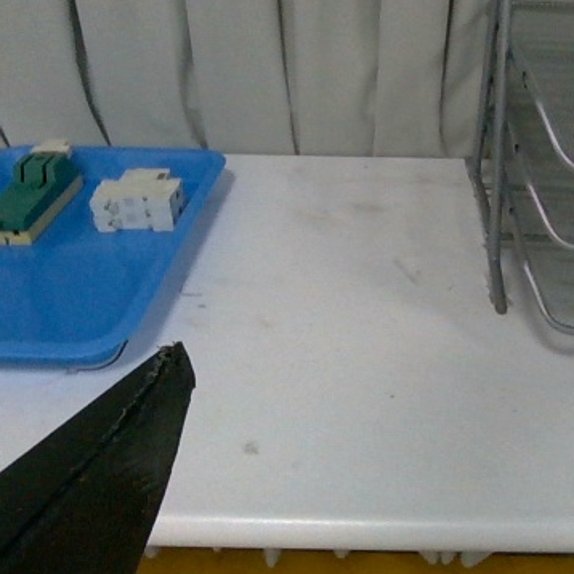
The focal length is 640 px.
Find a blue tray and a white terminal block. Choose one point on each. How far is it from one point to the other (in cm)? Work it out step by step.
Blue tray: pixel (4, 287), depth ≈ 53.7 cm
White terminal block: pixel (143, 199), depth ≈ 60.3 cm
Offset across the image ≈ 12.1 cm
Depth offset = 60.3 - 53.7 = 6.6 cm
Total distance = sqrt(offset across the image^2 + depth offset^2) = sqrt(12.1^2 + 6.6^2) = 13.8 cm
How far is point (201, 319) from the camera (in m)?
0.505
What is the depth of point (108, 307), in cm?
51.6
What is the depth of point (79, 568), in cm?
7.2
